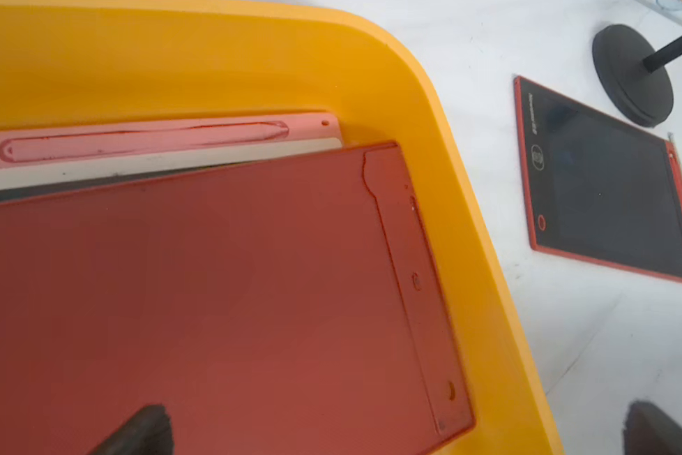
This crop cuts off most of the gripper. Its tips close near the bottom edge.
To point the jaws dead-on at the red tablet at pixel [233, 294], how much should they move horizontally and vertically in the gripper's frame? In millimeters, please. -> Shift 70 mm to the left and 44 mm down.
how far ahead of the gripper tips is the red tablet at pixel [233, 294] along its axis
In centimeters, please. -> About 9.0 cm.
